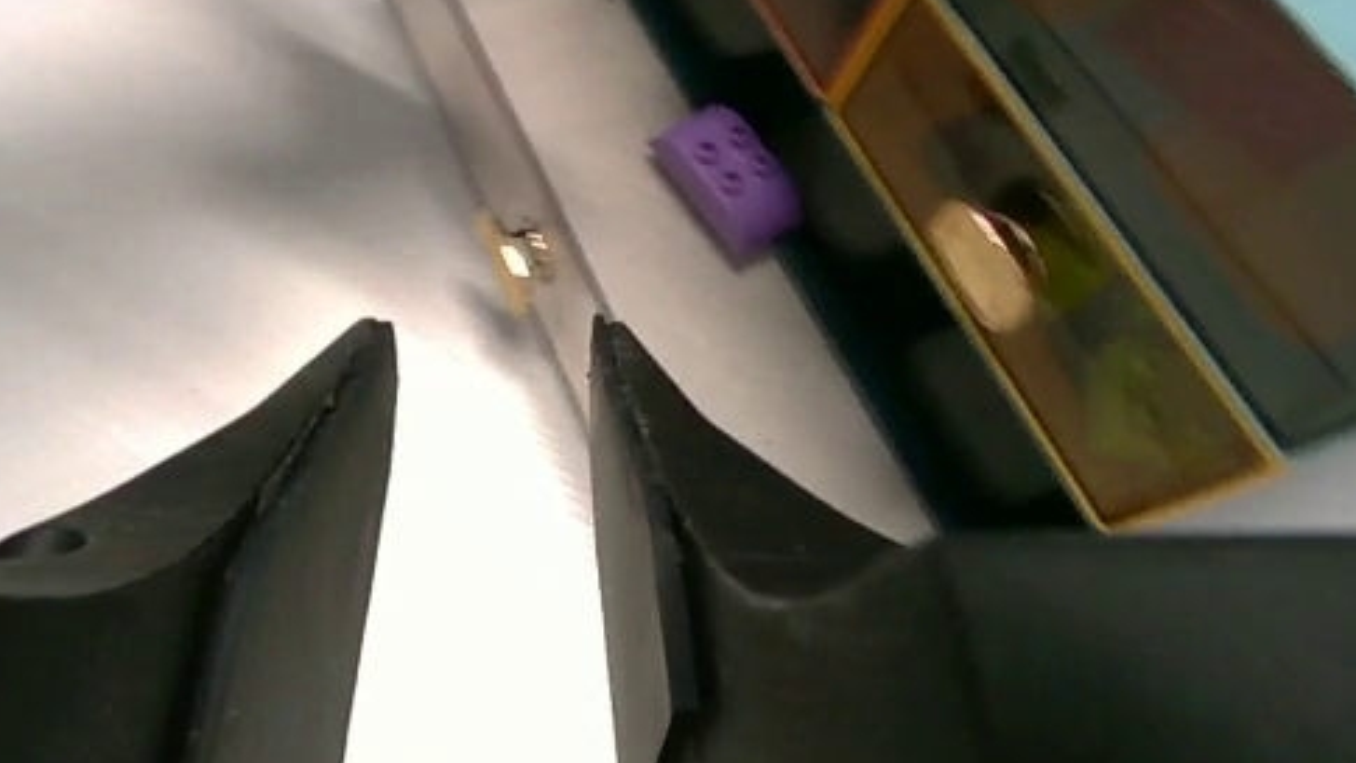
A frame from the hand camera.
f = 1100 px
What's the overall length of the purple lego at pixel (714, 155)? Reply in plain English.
It's 6cm long.
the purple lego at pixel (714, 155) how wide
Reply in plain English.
Probably around 4cm.
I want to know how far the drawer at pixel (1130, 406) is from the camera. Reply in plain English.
Depth: 30cm.
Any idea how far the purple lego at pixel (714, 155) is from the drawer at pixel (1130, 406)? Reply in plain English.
Straight line: 18cm.
